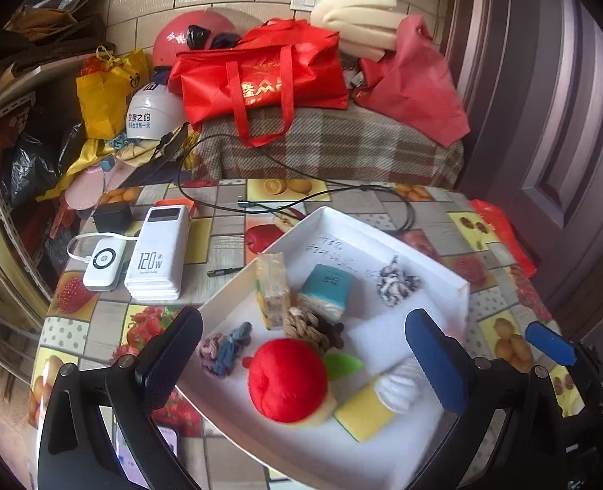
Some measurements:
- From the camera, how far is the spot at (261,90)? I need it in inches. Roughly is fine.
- 17in
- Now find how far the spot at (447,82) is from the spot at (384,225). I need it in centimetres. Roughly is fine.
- 45cm
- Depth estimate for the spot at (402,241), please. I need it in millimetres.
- 401mm
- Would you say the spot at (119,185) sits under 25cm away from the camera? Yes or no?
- no
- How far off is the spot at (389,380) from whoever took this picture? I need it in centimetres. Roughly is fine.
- 18cm
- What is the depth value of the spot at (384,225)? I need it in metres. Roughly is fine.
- 0.43m
